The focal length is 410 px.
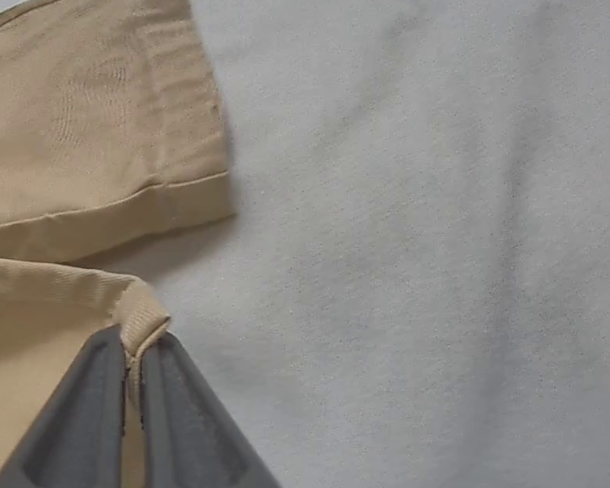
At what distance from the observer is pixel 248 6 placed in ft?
0.609

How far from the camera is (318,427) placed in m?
0.098

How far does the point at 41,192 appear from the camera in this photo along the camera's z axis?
0.115 metres

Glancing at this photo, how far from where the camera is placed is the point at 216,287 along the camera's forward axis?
4.57 inches

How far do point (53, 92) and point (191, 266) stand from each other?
0.112 m

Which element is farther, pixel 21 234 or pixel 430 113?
pixel 430 113

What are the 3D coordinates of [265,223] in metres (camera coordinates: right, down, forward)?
(-0.011, -0.006, 0.124)

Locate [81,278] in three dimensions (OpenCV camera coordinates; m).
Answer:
(-0.056, 0.012, 0.098)

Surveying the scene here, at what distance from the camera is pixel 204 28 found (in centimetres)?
18.1

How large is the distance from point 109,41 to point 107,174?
0.098 meters

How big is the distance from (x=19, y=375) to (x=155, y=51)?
0.482 ft

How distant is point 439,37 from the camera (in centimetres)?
15.4

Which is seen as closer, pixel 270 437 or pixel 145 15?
pixel 270 437

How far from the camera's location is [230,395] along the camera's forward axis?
4.03 inches

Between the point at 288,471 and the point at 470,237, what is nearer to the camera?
the point at 288,471

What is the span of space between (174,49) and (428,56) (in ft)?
0.357

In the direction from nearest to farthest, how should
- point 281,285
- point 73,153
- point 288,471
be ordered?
1. point 288,471
2. point 281,285
3. point 73,153

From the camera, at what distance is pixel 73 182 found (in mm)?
119

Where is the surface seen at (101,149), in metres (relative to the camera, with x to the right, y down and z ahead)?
(-0.074, -0.033, 0.136)

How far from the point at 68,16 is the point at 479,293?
0.256m

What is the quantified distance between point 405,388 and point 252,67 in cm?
12.8

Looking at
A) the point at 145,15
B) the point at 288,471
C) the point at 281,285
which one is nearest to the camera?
the point at 288,471

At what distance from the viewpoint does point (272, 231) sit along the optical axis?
4.84 inches
